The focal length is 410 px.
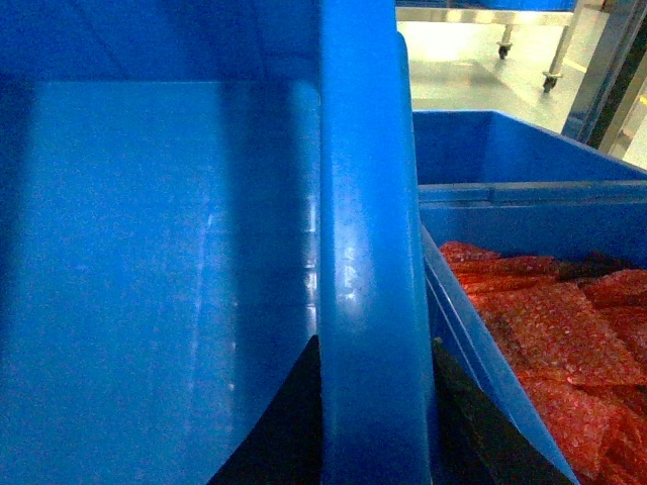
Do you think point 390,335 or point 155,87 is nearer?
point 390,335

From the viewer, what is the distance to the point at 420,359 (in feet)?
0.23

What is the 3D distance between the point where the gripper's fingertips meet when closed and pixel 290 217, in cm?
15.1

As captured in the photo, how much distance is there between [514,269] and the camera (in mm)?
473

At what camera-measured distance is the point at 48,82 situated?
0.27m

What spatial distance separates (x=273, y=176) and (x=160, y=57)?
0.327ft

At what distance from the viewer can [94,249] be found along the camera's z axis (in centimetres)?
23.7

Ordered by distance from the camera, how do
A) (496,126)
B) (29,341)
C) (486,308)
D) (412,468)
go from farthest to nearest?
(496,126) > (486,308) > (29,341) > (412,468)

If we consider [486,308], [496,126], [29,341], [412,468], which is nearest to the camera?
[412,468]

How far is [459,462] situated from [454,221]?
1.436ft

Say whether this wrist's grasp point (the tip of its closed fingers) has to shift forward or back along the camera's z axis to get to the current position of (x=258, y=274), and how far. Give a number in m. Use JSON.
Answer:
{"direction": "forward", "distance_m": 0.132}

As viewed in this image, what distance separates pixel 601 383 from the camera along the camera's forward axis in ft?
1.12

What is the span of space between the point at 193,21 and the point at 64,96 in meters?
0.11

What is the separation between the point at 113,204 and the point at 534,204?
0.46 meters

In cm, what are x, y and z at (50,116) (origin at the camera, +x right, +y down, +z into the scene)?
(-17.9, -8.6, 26.0)

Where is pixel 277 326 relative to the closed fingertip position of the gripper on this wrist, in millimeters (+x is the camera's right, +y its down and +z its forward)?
(-38, 18, 123)

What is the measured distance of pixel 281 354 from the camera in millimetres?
219

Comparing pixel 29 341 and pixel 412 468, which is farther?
pixel 29 341

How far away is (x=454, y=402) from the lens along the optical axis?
0.256ft

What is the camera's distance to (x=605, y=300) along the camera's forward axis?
1.423 feet

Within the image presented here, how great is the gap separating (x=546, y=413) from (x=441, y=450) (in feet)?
0.94

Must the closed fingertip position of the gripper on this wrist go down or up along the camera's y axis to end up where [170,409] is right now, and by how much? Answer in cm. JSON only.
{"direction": "down", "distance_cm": 5.9}

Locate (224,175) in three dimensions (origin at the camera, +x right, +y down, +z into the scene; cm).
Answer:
(-6.4, -4.7, 24.9)

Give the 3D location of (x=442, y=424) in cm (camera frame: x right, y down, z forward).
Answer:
(2.3, 3.6, 8.5)

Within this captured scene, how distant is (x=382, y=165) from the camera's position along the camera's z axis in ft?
0.26

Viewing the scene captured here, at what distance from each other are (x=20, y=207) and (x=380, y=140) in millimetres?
256

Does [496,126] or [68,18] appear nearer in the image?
[68,18]
